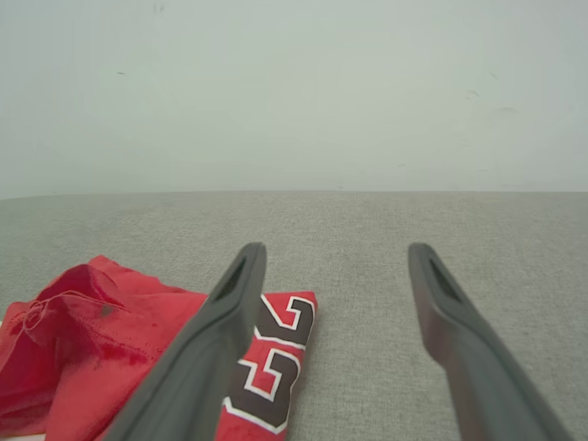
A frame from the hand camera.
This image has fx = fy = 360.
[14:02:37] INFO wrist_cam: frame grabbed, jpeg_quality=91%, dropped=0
What's the range from the camera to the garment at [83, 355]? Tell me briefly.
0.219 m, roughly.
If you measured from the camera, would the surface at [60, 200] or the surface at [355, 307] be closer? Answer in a sentence.
The surface at [355, 307] is in front.
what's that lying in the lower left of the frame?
crumpled red fabric item with a black and white patterned band
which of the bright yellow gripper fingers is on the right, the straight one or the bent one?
The gripper fingers aren't yellow, they're both grey.
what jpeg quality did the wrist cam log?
91%
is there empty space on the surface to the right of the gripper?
Yes, the surface on the right side is clear.
